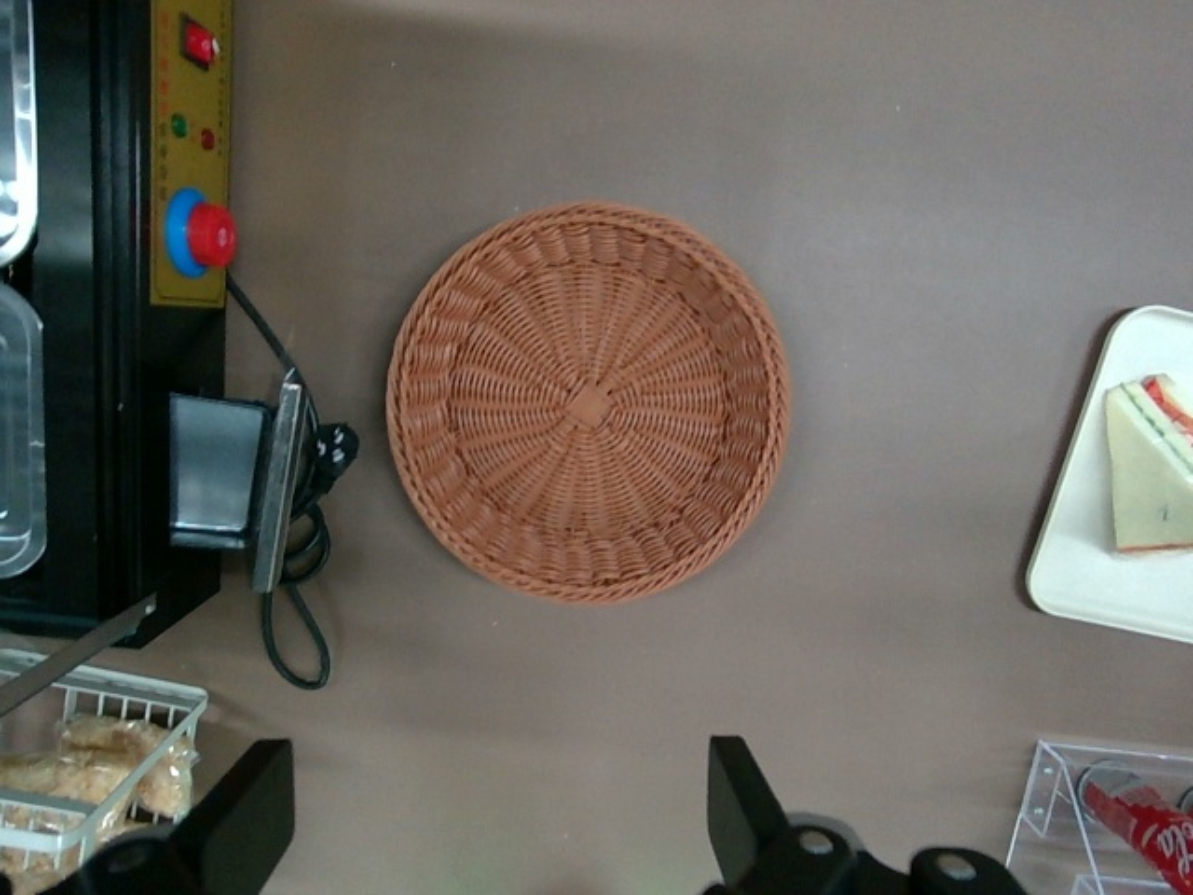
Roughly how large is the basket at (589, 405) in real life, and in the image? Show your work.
True size ≈ 29.0 cm
Opposite edges: (386, 403), (787, 403)
Size in the image = 787 - 386 = 401 px
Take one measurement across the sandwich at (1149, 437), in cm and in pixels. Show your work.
True size ≈ 14.1 cm
Opposite edges: (1149, 375), (1149, 550)
Size in the image = 550 - 375 = 175 px
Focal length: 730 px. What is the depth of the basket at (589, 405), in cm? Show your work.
Distance = focal length × true size / size in the image = 730 × 29.0 / 401 = 52.8 cm
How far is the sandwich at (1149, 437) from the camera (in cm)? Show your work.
Distance = focal length × true size / size in the image = 730 × 14.1 / 175 = 58.8 cm
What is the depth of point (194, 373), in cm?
51.6
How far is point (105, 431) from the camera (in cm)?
43.9
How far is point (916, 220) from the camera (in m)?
0.559
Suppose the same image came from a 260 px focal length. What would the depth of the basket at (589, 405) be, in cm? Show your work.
Distance = focal length × true size / size in the image = 260 × 29.0 / 401 = 18.8 cm
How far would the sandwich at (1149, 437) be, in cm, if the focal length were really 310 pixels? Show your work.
Distance = focal length × true size / size in the image = 310 × 14.1 / 175 = 25.0 cm
